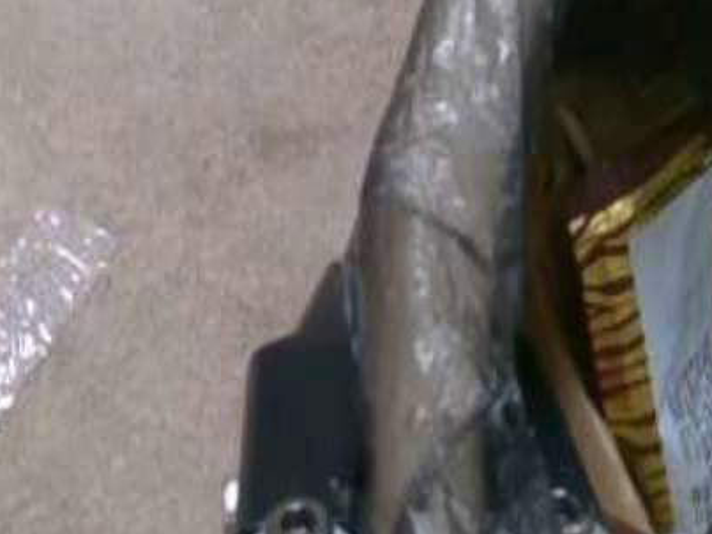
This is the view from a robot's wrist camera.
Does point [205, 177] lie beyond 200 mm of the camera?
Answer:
yep
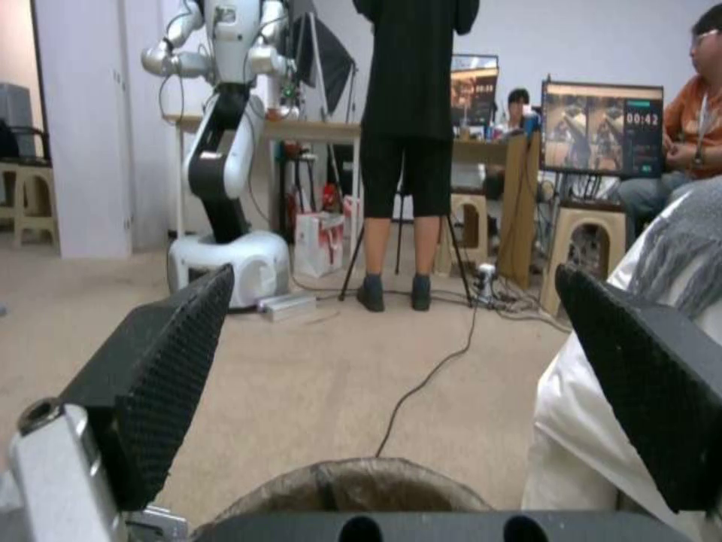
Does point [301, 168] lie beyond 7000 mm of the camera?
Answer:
nope
